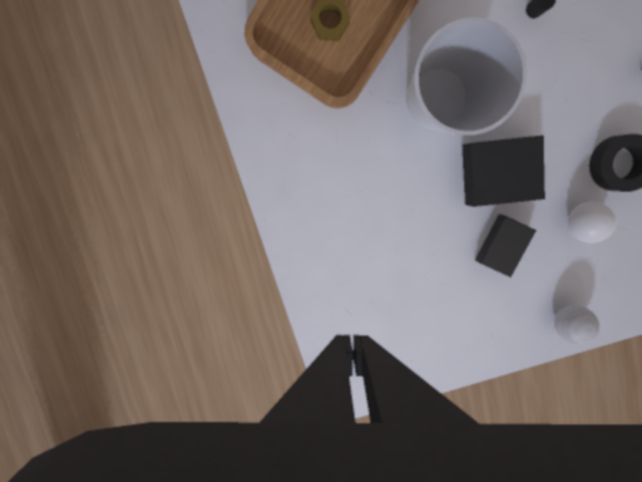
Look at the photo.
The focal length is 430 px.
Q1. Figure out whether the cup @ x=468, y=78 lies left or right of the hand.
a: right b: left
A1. a: right

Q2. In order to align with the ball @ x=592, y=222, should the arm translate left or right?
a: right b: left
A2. a: right

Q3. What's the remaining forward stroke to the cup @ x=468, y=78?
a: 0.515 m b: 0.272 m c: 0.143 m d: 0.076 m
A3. b: 0.272 m

